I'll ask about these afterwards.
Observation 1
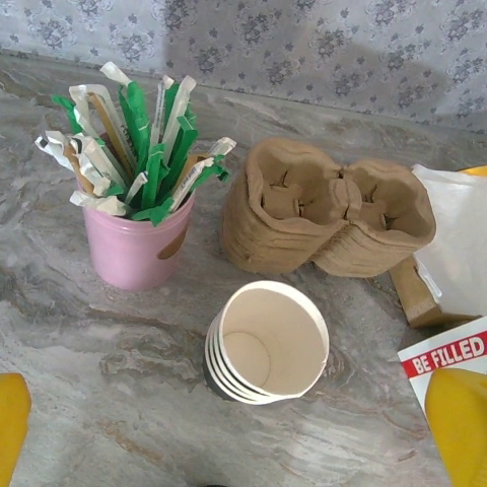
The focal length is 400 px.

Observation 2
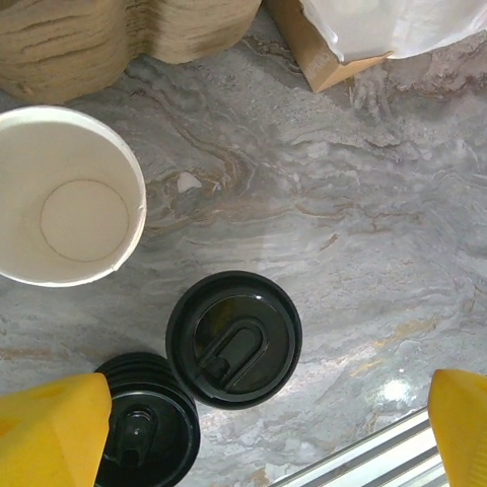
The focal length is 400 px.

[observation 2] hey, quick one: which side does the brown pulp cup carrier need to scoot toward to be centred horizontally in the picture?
right
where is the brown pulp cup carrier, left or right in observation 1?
right
